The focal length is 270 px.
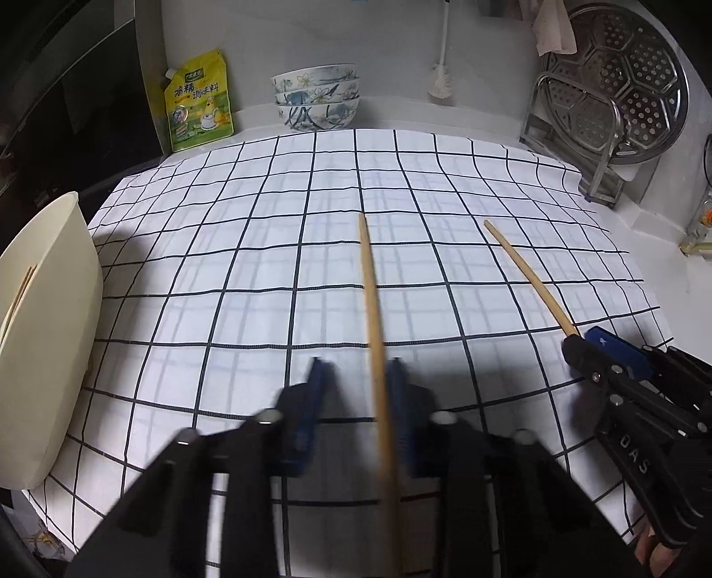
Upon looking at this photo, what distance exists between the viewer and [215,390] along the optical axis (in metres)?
0.118

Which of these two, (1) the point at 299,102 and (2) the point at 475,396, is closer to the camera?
(2) the point at 475,396

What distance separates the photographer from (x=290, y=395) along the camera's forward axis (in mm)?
90

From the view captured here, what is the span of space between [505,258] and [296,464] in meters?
0.188

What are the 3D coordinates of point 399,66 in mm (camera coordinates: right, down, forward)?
(71, -377, 319)

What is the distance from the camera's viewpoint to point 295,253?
178 millimetres

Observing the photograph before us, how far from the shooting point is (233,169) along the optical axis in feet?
0.856

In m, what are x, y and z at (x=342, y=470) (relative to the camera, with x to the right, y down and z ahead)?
(-0.006, 0.073, 0.099)

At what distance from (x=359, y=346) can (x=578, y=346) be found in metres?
0.128

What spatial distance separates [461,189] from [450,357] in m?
0.184

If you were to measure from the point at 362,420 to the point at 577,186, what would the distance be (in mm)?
402

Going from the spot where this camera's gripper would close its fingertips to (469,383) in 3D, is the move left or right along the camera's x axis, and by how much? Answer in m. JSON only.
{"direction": "right", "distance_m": 0.057}

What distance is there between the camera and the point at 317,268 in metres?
0.170

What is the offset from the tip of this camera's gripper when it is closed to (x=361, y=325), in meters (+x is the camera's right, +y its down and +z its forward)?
(0.003, -0.020, 0.014)

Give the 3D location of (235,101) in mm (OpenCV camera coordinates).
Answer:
(-207, -339, 344)

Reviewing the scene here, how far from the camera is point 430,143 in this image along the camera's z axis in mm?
271

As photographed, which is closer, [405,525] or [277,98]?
[405,525]

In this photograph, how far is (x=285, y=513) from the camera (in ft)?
0.277

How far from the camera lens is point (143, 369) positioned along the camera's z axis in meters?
0.121

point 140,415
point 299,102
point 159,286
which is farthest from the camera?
point 299,102

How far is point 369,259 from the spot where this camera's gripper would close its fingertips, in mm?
74

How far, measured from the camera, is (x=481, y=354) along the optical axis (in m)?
0.133

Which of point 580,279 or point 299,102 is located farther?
point 299,102

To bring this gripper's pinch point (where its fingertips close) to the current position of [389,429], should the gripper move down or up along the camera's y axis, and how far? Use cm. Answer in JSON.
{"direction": "down", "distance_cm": 2.3}

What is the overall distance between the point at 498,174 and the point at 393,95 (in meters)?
0.240

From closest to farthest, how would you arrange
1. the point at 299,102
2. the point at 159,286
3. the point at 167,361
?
1. the point at 167,361
2. the point at 159,286
3. the point at 299,102

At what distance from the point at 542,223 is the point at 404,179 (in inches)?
5.68
